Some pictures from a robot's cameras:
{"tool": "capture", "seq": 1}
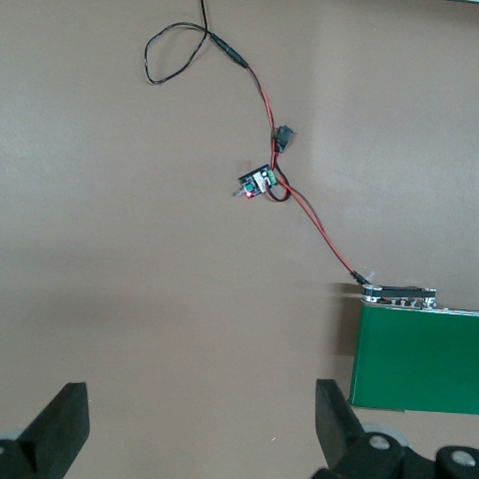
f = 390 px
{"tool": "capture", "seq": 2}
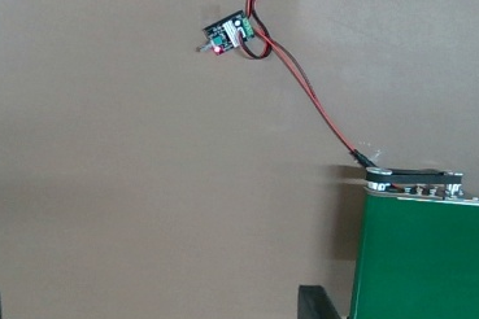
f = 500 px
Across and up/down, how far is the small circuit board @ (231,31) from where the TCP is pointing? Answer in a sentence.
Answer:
Move the gripper 2.5 in to the right and 4.5 in up.
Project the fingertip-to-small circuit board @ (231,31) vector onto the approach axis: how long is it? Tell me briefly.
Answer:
Looks like 16.7 in.
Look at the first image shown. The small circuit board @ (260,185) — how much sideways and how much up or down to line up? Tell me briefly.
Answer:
Roughly 2.3 in to the right and 4.5 in up.
